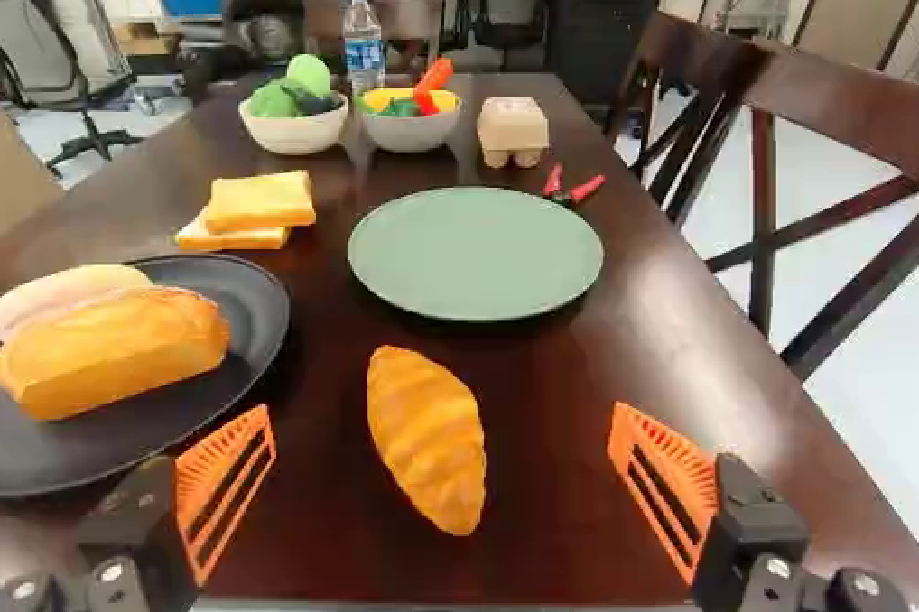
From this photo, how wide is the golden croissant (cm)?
6.5 centimetres.
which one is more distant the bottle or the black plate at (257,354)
The bottle.
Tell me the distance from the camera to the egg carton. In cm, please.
60.4 centimetres.
